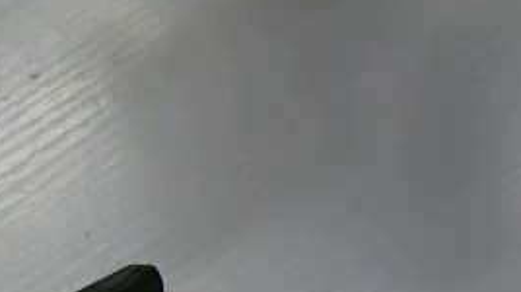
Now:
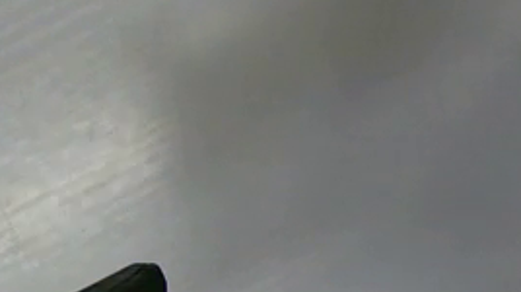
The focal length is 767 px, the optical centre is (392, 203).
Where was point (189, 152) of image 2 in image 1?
out of view
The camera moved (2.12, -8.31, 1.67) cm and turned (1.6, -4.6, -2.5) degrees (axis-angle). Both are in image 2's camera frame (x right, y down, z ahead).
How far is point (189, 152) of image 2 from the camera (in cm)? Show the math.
In image 1: out of view, so can't triangulate
Depth ≈ 23.2 cm
